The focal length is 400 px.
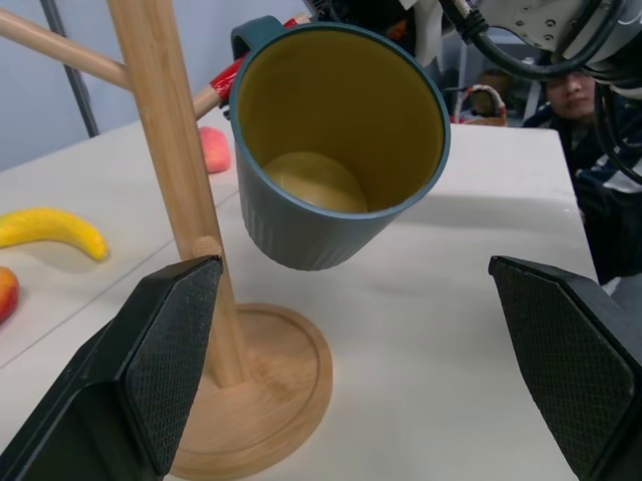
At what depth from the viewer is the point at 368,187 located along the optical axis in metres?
0.21

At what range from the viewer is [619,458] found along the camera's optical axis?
0.06 metres

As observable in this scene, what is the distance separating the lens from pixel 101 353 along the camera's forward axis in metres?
0.06

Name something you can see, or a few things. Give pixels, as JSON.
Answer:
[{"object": "person", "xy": [571, 95]}]

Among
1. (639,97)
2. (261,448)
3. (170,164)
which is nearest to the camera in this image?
(170,164)

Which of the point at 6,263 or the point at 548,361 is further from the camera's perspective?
the point at 6,263

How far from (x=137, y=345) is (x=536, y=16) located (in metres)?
0.29

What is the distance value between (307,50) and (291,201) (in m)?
0.07

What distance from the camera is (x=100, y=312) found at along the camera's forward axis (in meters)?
0.32

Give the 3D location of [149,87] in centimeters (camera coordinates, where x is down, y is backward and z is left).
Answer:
(-6.0, -15.1, 6.6)

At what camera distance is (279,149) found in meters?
0.20

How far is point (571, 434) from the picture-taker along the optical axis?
70 millimetres

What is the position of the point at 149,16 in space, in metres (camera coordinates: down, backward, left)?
(-0.080, -0.137, 0.060)

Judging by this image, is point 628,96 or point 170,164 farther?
point 628,96

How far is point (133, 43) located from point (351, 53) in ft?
0.27

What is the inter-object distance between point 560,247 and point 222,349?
32.2cm

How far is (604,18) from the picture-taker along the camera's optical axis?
22.8cm

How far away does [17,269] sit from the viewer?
0.37 metres
